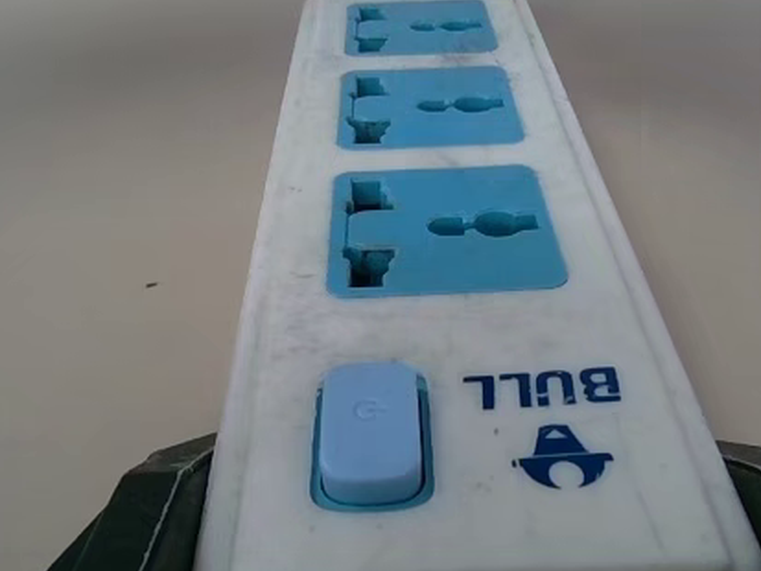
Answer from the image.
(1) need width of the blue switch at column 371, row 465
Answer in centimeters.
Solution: 1.1 centimetres.
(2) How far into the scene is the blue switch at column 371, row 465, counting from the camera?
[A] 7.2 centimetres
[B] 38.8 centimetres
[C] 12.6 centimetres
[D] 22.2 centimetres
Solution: A
